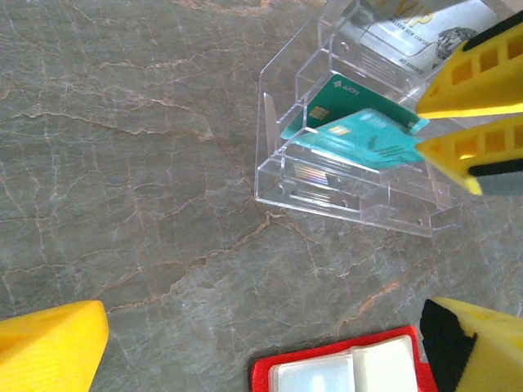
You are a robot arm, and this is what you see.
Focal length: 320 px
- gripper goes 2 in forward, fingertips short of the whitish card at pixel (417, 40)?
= yes
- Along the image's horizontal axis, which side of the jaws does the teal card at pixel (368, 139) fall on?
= right
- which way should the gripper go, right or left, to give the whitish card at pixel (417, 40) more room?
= left
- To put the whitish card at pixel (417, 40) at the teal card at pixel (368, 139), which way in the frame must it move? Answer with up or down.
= down
